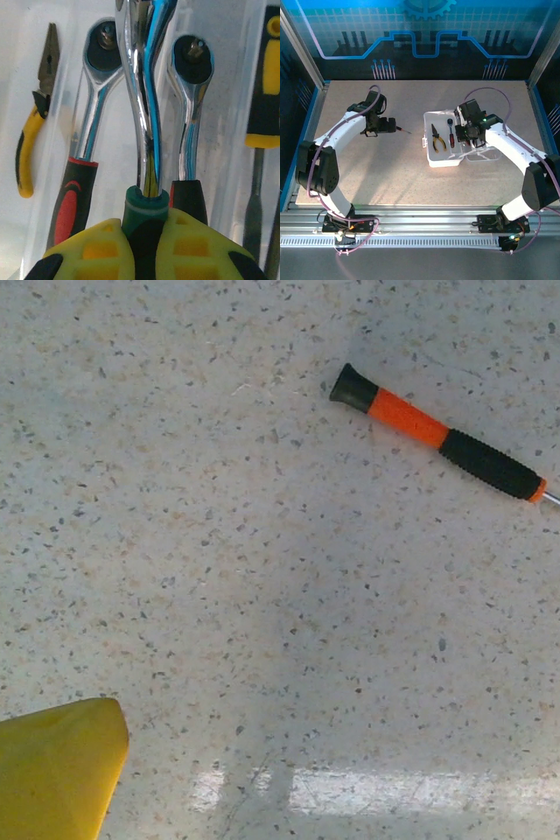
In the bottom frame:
Is the orange-and-black screwdriver located at (444, 447) leftward or rightward of the gripper?
Right, judging by the image.

Give the along-axis distance from the fingertip plane to the orange-and-black screwdriver located at (444, 447).
Around 11.4 cm to go.

Looking through the gripper camera, what's the vertical distance between the gripper's aim line and the orange-and-black screwdriver located at (444, 447)?
3.0 cm up.

